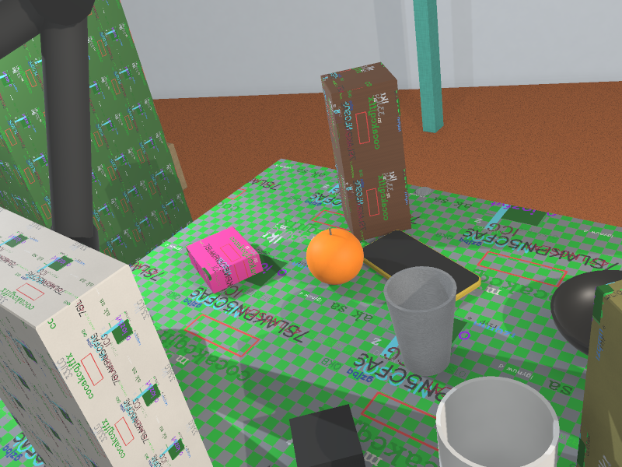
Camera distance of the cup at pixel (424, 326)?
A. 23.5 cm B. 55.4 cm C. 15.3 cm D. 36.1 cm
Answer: B.
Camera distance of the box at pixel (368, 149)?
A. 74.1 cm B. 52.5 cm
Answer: A.
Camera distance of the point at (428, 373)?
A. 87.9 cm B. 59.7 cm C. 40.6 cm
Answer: B.
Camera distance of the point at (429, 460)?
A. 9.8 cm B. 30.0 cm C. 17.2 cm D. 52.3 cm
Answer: D.
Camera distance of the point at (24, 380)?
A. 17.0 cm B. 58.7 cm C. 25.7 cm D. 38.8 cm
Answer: D.
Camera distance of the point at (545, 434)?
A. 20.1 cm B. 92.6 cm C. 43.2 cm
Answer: C.
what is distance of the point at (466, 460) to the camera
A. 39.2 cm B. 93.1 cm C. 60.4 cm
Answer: A.
